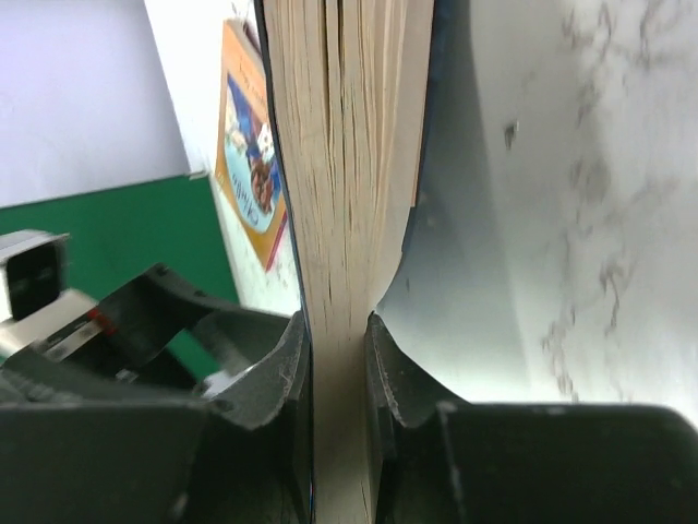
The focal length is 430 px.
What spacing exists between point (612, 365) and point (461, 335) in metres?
0.072

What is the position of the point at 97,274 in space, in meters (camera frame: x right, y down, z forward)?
(-0.312, 0.014, 0.530)

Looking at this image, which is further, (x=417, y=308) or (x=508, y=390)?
(x=417, y=308)

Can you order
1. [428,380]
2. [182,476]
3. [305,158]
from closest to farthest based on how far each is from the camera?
[182,476] < [428,380] < [305,158]

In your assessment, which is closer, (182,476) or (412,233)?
(182,476)

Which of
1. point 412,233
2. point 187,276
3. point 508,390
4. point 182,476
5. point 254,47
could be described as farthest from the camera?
point 187,276

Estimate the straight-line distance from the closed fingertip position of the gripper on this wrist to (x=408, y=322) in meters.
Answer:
0.098

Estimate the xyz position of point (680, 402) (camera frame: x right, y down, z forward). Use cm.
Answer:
(9.7, 4.0, 12.2)

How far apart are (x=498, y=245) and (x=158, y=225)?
49.8 cm

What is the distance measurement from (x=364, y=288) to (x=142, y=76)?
746mm

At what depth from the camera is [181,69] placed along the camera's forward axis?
0.553 meters

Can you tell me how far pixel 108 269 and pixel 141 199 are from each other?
97 millimetres

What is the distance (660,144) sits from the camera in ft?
0.356

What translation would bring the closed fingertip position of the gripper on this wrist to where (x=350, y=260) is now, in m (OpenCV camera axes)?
(0.003, -0.021, -0.029)

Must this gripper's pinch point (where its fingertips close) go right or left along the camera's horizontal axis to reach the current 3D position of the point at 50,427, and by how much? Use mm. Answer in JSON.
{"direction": "left", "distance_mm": 21}

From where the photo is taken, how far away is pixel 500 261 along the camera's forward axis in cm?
16.7

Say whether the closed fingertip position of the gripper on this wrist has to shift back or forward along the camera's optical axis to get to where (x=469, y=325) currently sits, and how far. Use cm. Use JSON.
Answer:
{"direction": "forward", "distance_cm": 4.6}

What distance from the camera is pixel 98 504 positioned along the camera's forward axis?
0.097ft

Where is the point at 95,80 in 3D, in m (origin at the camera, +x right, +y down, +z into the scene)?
(-0.401, -0.291, 0.672)

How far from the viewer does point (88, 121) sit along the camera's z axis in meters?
0.671

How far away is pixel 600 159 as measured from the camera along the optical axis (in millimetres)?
123

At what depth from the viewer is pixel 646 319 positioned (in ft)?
0.407

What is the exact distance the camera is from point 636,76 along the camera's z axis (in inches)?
4.29

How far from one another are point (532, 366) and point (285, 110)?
133 mm

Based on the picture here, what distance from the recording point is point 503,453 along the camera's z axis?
0.103 ft

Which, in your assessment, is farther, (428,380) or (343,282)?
(343,282)

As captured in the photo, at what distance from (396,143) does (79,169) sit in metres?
0.714
